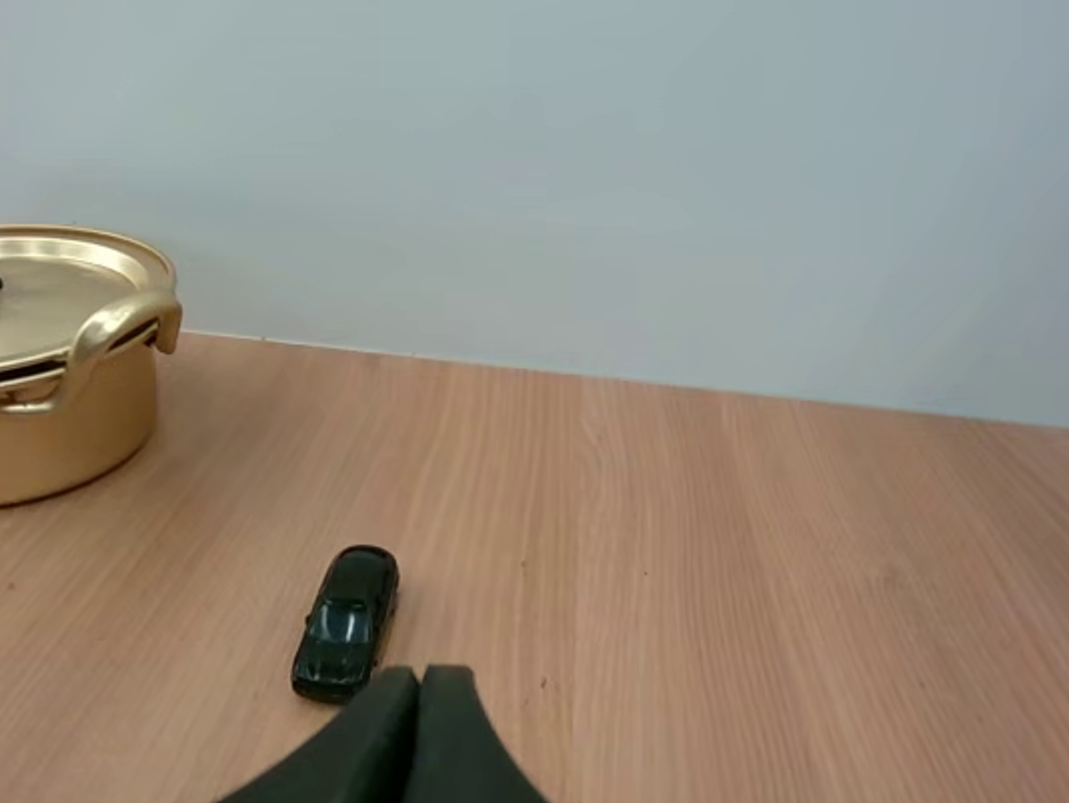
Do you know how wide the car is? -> Around 2.8 cm
